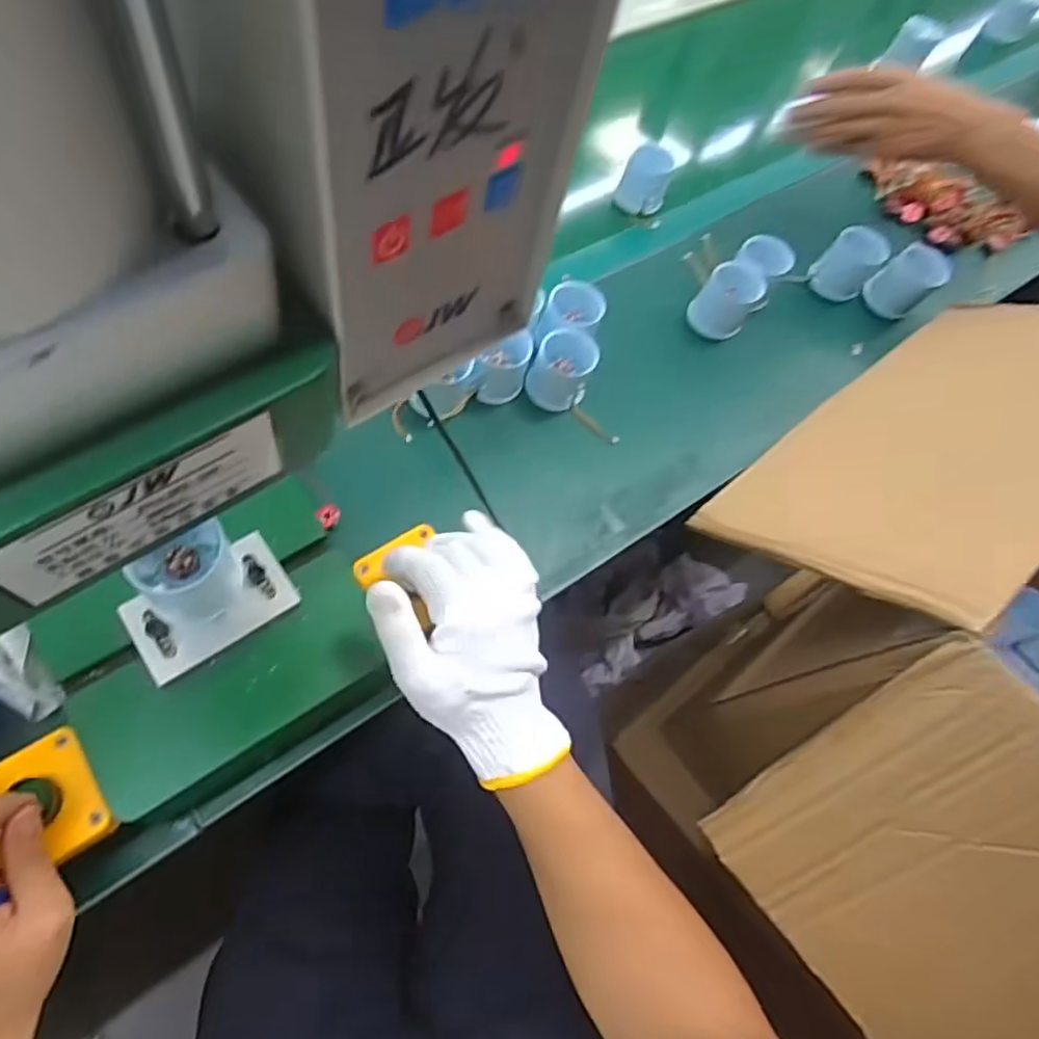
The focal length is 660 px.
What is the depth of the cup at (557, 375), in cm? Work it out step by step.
Endpoints: (578, 328), (543, 411)
True size ~ 8.3 cm
Size in the image = sqrt((578 - 543)**2 + (411 - 328)**2) = 90 px
Distance from the camera = focal length * true size / size in the image = 660 * 8.3 / 90 = 60.9 cm
